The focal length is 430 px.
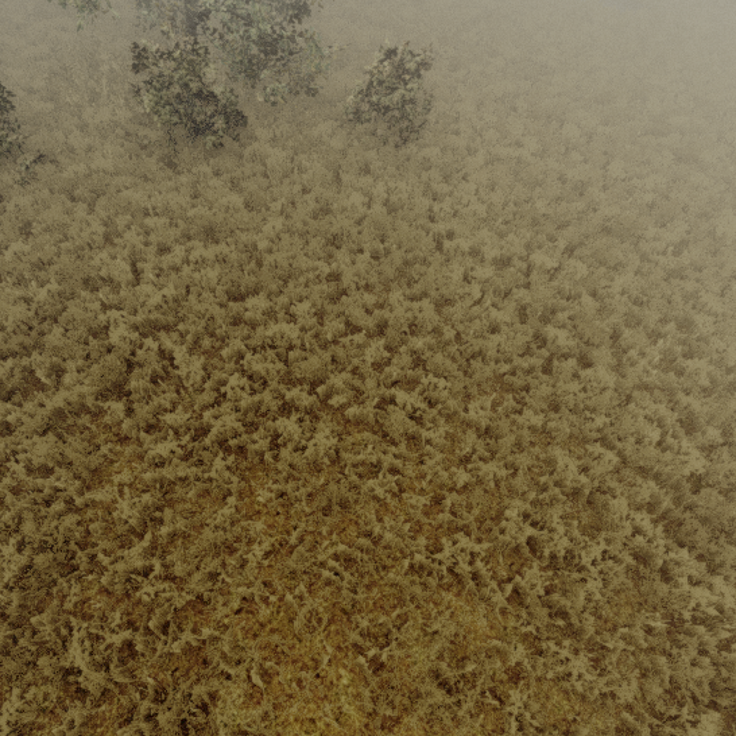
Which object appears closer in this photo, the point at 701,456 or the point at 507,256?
the point at 701,456

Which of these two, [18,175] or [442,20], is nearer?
[18,175]

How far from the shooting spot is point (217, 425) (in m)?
7.04

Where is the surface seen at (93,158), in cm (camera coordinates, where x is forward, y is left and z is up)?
(1160, 752, 570)

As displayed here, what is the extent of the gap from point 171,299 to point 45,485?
4222mm

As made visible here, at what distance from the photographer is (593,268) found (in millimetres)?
10394

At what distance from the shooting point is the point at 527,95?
1709 centimetres

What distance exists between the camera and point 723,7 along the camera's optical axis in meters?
24.0

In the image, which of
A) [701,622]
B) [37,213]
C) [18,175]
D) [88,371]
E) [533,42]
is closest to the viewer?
[701,622]

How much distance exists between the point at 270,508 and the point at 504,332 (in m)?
5.88

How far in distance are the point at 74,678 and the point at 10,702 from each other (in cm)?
65

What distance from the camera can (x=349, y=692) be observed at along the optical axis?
5.38 metres

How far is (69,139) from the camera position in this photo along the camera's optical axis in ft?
40.6

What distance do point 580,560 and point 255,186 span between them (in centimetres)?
1093

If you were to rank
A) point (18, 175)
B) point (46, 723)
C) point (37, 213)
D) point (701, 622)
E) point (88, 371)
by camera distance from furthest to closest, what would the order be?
point (18, 175)
point (37, 213)
point (88, 371)
point (701, 622)
point (46, 723)

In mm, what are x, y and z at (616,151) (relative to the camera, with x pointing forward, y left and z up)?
(14039, -7581, 6604)

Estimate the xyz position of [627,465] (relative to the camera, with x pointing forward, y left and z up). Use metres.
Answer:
(7.93, -4.61, -1.77)

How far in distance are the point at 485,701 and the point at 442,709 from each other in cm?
68

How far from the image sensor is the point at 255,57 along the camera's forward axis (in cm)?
1283

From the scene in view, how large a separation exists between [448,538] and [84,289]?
8819 millimetres

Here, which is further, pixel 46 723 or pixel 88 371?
pixel 88 371

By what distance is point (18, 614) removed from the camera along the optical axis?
5370 millimetres

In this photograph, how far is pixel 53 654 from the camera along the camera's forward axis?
5339 millimetres
